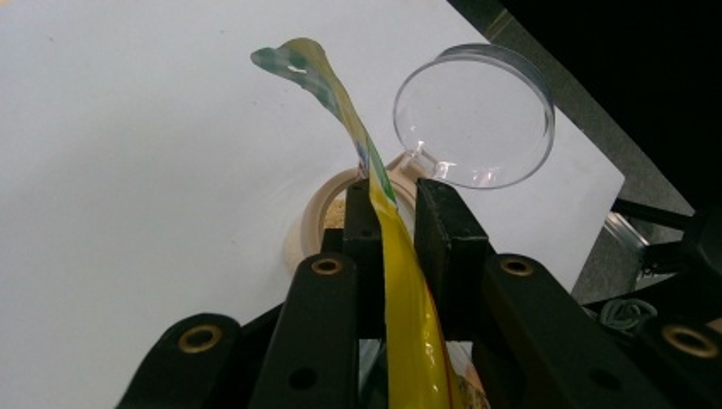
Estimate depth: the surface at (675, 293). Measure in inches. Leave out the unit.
16.3
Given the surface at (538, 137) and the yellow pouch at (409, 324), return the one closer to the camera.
yellow pouch at (409, 324)
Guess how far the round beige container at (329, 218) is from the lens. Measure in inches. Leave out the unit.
8.3
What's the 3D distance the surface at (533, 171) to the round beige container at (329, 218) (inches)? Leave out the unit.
4.3
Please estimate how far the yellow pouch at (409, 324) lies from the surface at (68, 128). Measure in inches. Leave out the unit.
11.4
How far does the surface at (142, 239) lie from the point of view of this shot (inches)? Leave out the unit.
10.0
